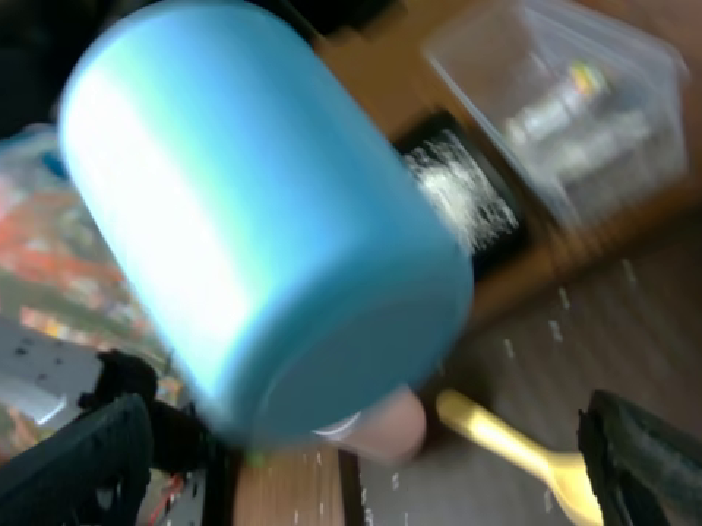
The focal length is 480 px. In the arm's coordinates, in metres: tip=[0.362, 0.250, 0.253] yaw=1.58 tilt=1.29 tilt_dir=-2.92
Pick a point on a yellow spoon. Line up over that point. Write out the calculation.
Yellow spoon: at (515, 447)
Where the gripper would land: (355, 434)
Error right in the image ≈ -0.049 m (measured parallel to the ground, though from here the point appears right of the landing spot)
Error up in the image ≈ 0.102 m (measured parallel to the ground, though from here the point appears below the landing spot)
Image right, in the arm's axes = (cos(yaw), sin(yaw)) = (cos(1.58), sin(1.58)) = (-0.009, 1.000)
Image up, in the arm's axes = (-sin(yaw), cos(yaw)) = (-1.000, -0.009)
Move = error right · image right + error up · image up = -0.049 · (-0.009, 1.000) + 0.102 · (-1.000, -0.009) = (-0.102, -0.050) m
Goal = tip + move = (0.362, 0.250) + (-0.102, -0.050) = (0.260, 0.200) m
Distance to move = √((-0.102)² + (-0.050)²) = 0.114 m
Lined up already (within 0.02 m)? 0.114 ≥ 0.02, so no
